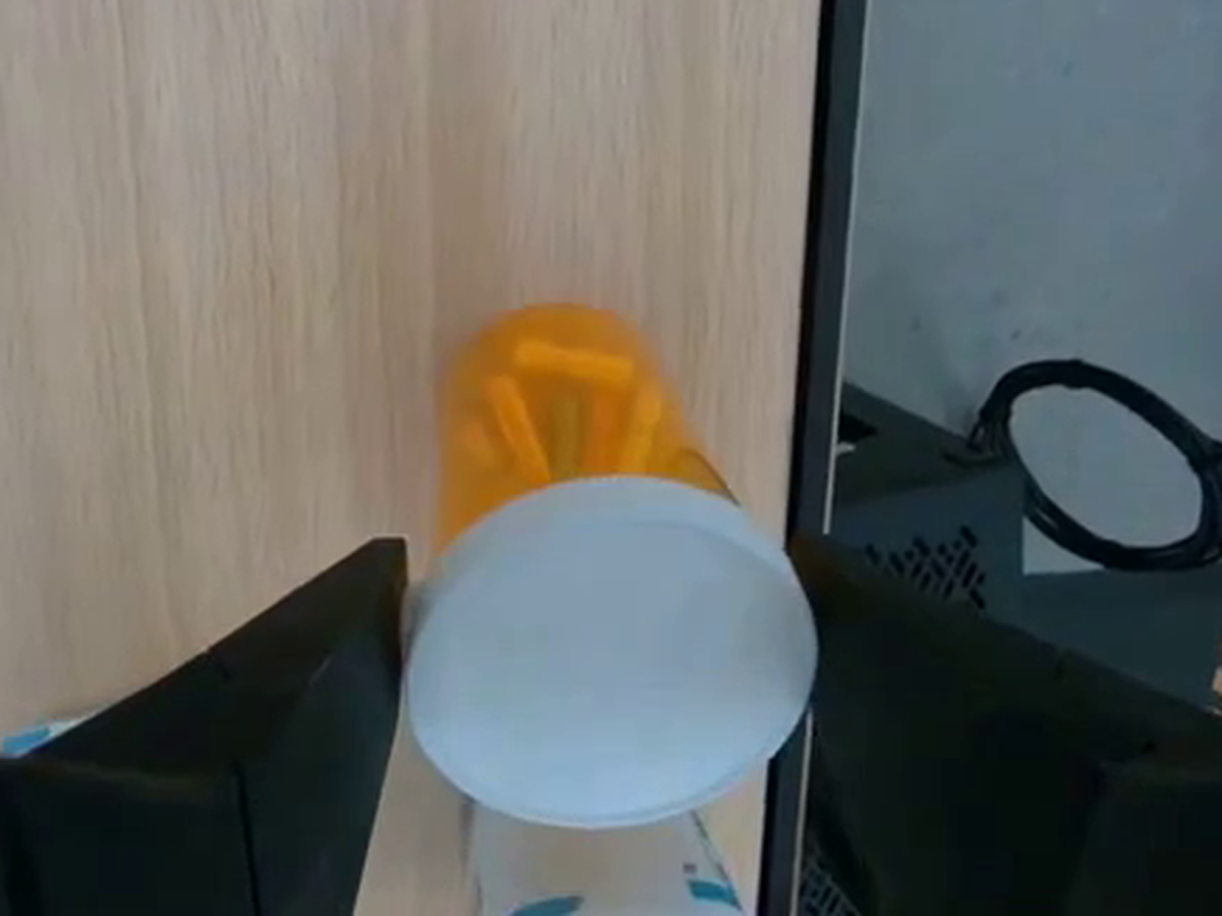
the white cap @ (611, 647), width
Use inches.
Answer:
1.7 inches
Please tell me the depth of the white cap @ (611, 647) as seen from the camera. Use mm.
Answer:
95 millimeters
